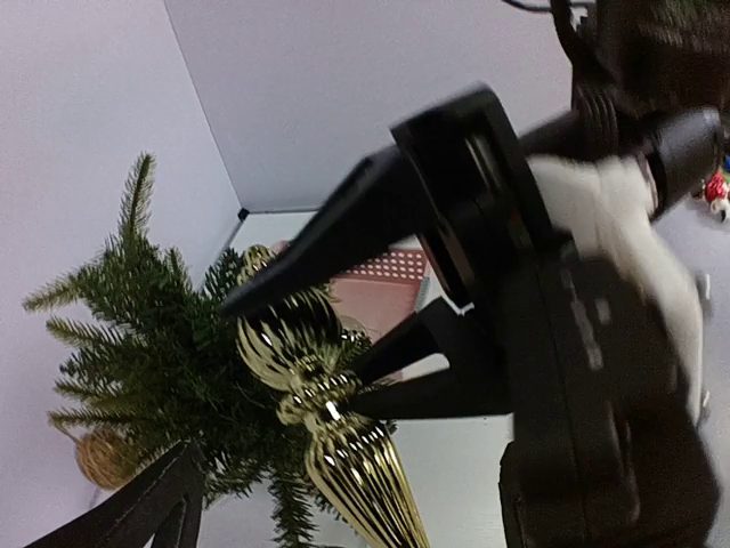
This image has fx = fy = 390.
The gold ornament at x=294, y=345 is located 0.047 m from the end effector's fingertips.
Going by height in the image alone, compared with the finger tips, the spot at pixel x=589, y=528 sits lower.
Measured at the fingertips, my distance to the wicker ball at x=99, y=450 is 0.261 m.
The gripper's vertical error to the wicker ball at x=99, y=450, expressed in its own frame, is 0.143 m down.
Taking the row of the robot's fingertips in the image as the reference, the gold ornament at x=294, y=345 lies above it.
